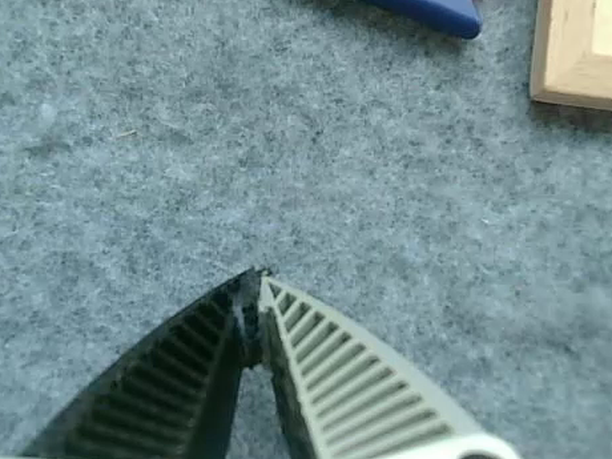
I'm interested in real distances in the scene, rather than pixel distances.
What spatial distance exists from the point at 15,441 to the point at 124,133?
71 mm

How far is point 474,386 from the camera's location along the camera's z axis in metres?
0.132

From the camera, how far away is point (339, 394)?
0.295 feet

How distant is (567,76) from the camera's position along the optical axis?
0.128 meters

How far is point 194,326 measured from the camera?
0.110 meters

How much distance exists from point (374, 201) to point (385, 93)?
0.081 ft

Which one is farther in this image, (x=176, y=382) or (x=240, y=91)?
(x=240, y=91)

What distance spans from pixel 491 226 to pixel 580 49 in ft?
0.139

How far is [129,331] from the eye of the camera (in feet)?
0.438

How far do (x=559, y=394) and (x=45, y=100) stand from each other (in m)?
0.132

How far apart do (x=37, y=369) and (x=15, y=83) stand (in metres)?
0.066

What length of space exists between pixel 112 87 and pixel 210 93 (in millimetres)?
23

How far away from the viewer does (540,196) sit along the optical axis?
135 millimetres

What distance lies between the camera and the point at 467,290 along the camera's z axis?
0.439 feet

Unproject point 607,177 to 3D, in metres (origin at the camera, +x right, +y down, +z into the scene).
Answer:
(0.065, -0.011, 0.133)

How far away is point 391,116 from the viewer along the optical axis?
0.440 ft

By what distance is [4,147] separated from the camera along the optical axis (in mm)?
136

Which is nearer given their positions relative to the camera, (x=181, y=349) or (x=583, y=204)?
(x=181, y=349)

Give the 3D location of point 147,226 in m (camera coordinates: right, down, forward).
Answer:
(-0.036, -0.001, 0.135)

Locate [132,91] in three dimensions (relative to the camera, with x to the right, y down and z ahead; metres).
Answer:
(-0.041, -0.032, 0.138)
